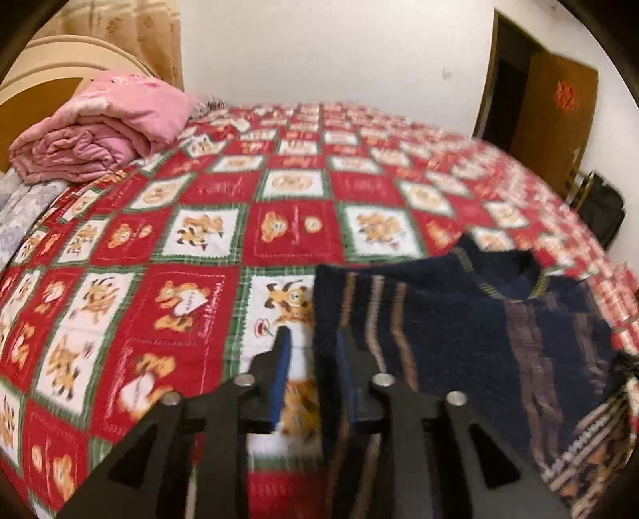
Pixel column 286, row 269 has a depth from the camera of 20.9 centimetres.
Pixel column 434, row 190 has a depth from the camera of 35.8 centimetres.
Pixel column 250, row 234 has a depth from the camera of 23.6 centimetres.
